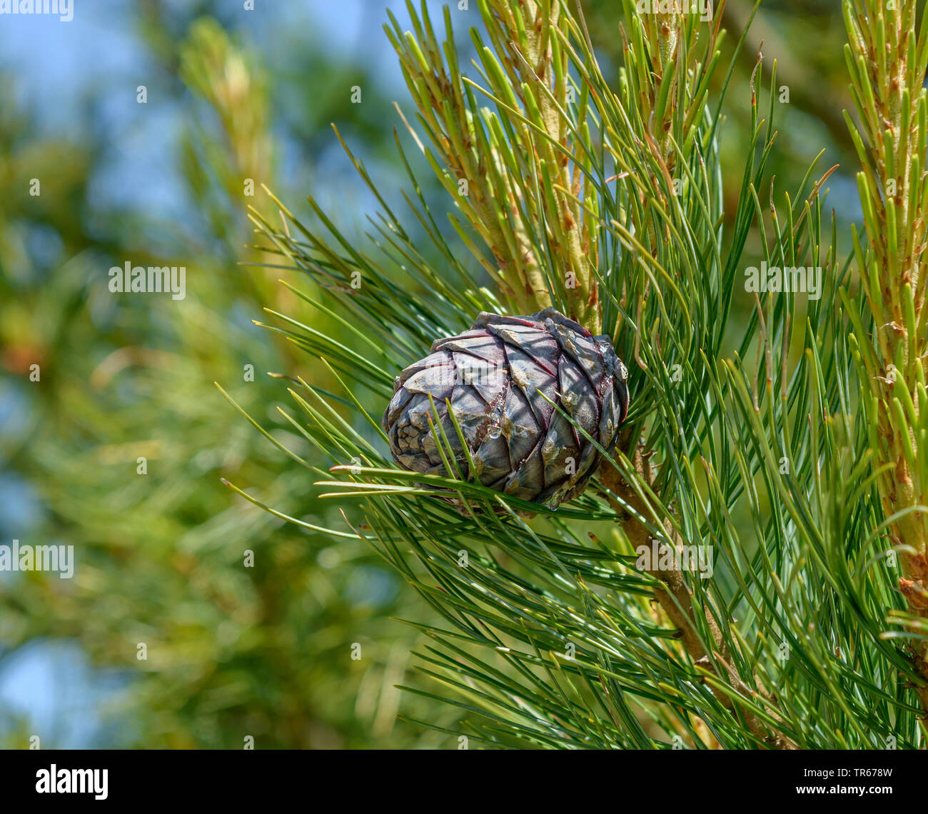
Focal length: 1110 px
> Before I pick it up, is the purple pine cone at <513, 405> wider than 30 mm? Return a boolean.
true
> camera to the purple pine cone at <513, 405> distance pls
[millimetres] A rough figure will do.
297
